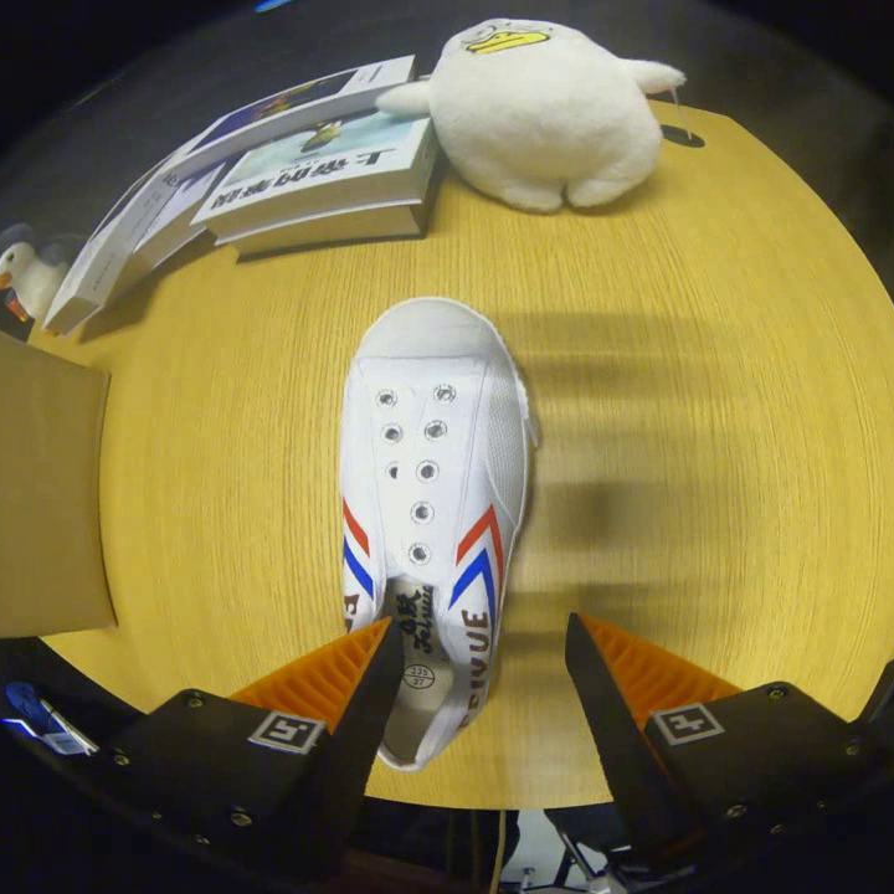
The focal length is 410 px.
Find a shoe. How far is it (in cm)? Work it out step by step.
Pixel: (438, 426)
Edges: (344, 531), (515, 538)
Size in pixels = sqrt((515 - 344)^2 + (538 - 531)^2) = 171 px
Real size: about 6.9 cm
Distance = focal length * real size / size in pixels = 410 * 6.9 / 171 = 16.5 cm
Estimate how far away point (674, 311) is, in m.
0.208
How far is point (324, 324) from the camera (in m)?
0.233
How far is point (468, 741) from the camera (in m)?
0.192
